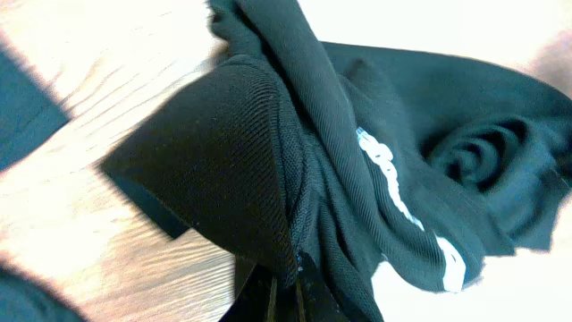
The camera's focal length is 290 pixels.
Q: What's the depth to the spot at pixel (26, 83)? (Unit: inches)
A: 8.7 in.
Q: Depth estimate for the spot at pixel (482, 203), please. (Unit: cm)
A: 25.6 cm.
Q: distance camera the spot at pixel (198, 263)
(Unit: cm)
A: 25.8 cm.
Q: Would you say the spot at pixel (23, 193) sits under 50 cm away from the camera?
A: Yes.
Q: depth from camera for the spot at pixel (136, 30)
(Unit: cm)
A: 22.5 cm.
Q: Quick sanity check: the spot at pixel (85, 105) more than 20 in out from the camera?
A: No.
